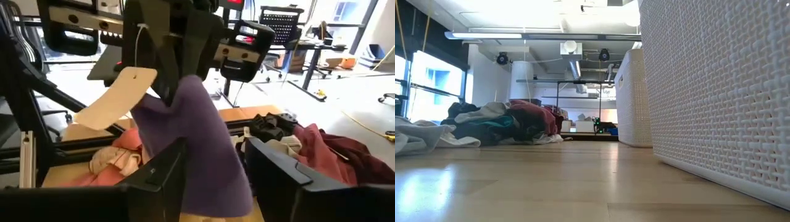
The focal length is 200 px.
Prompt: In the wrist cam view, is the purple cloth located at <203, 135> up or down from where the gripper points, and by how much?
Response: Up 5mm.

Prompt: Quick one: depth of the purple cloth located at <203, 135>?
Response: Around 109mm.

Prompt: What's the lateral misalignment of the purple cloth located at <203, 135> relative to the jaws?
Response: Left 9mm.

